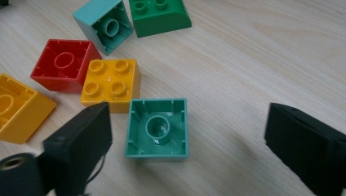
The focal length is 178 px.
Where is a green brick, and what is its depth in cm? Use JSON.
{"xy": [159, 16], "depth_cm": 13.6}
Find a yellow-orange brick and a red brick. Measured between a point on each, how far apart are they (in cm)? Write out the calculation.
Yellow-orange brick: pixel (110, 83), depth ≈ 11.1 cm
Red brick: pixel (65, 69), depth ≈ 11.5 cm
Offset across the image ≈ 3.3 cm
Depth offset = 11.5 - 11.1 = 0.4 cm
Straight-line distance = sqrt(offset across the image^2 + depth offset^2) = sqrt(3.3^2 + 0.4^2) = 3.3 cm
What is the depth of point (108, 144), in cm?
8.1
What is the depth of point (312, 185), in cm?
6.4
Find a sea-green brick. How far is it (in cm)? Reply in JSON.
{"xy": [157, 129], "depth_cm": 11.2}
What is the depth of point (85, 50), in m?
0.122
